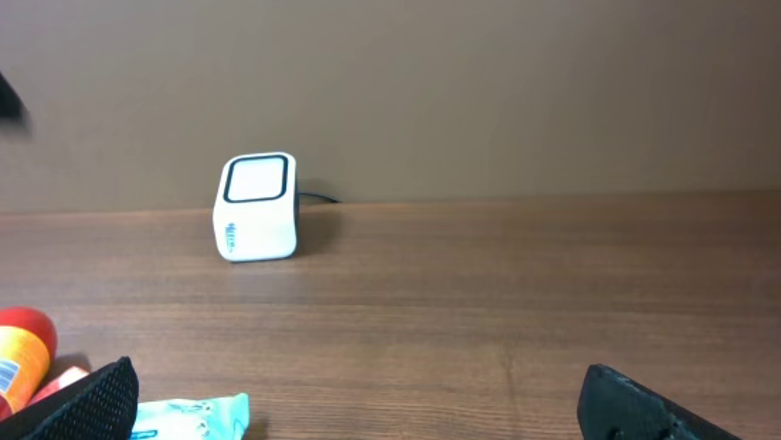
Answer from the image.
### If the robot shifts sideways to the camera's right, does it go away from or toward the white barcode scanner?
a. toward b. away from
b

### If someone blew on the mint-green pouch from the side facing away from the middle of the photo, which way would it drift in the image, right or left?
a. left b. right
b

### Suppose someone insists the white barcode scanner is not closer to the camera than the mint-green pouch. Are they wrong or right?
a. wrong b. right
b

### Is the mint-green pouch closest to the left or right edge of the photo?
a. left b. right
a

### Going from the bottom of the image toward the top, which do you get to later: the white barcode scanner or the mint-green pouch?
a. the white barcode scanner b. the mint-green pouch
a

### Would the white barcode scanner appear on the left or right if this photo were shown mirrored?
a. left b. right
b

